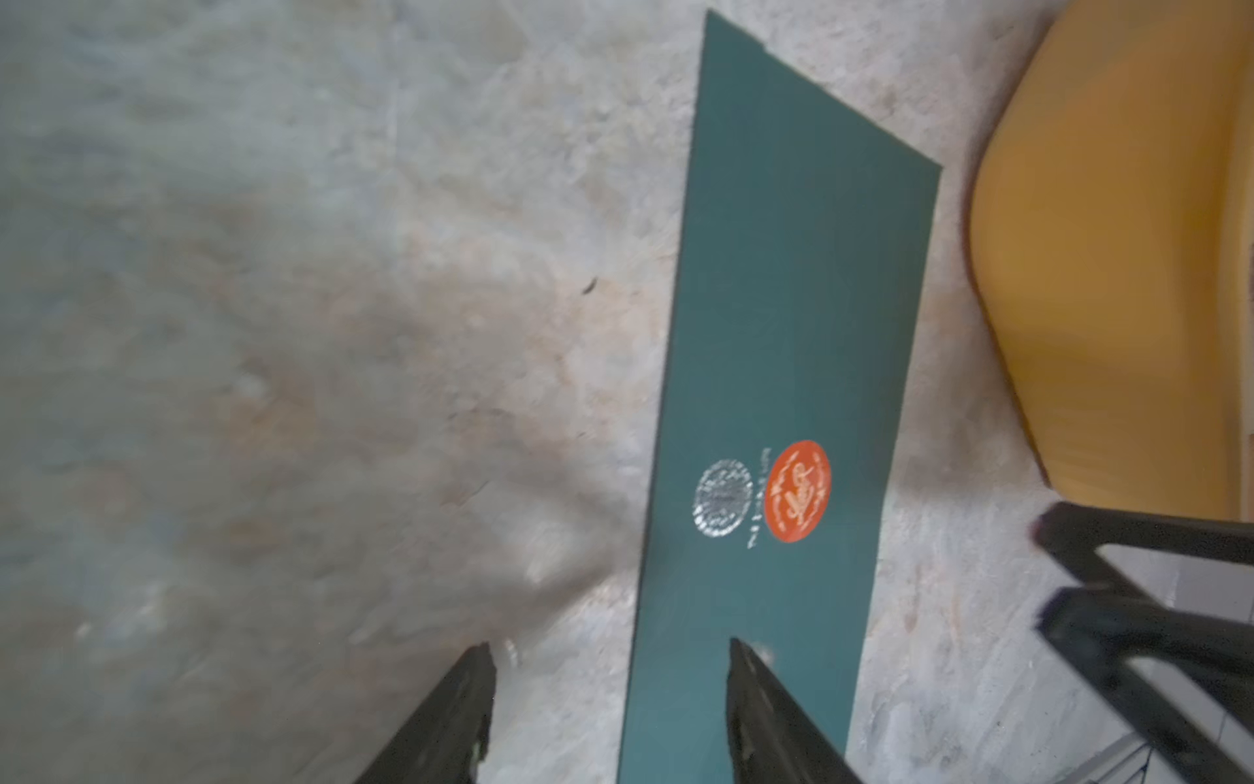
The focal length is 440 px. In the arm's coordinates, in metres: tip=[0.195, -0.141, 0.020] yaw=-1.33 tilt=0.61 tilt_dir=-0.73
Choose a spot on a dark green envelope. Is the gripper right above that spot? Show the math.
Dark green envelope: at (812, 197)
Where the gripper would land: (586, 621)
Offset right in the picture: about 0.071 m
Offset up in the picture: about 0.100 m
Picture right, in the arm's axes = (cos(yaw), sin(yaw)) = (cos(-1.33), sin(-1.33)) = (0.238, -0.971)
Picture up, in the arm's axes = (-sin(yaw), cos(yaw)) = (0.971, 0.238)
Move = offset right * picture right + offset up * picture up = 0.071 * (0.238, -0.971) + 0.100 * (0.971, 0.238) = (0.114, -0.045) m
Goal = tip + move = (0.195, -0.141) + (0.114, -0.045) = (0.309, -0.186) m
Distance to move = sqrt(0.114^2 + (-0.045)^2) = 0.123 m
Lined up (within 0.02 m)? 0.123 >= 0.02, so no
